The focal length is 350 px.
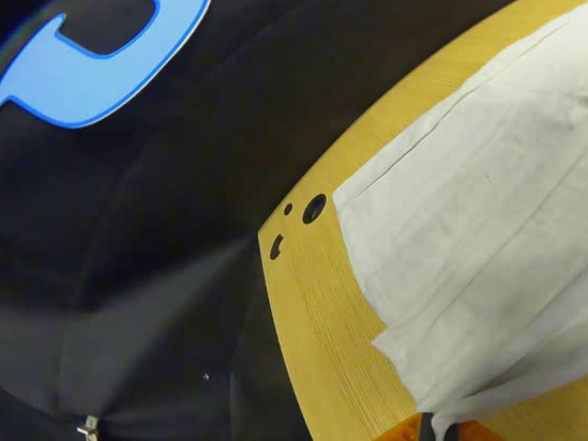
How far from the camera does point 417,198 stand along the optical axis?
370 millimetres

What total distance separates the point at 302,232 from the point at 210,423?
476 mm

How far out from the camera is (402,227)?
14.35 inches

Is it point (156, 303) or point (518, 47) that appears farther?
point (156, 303)

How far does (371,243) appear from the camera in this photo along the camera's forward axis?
0.395 meters

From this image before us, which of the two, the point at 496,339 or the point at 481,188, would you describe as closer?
the point at 496,339

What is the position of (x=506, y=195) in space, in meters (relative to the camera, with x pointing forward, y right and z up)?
(0.265, 0.186, 0.031)

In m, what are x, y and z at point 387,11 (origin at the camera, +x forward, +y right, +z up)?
(0.473, 0.103, 0.406)

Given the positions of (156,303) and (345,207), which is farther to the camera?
(156,303)

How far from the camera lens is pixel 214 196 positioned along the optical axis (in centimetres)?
61.4

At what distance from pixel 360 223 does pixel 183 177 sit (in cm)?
31.5

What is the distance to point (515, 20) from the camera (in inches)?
17.90

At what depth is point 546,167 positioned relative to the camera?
9.43 inches

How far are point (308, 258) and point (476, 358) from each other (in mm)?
320

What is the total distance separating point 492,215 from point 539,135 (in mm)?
112

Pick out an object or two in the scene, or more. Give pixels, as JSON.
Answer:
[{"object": "booth wall", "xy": [109, 229]}, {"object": "trousers", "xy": [581, 197]}]

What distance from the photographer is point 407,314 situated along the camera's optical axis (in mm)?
291

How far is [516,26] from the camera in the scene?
44.1cm
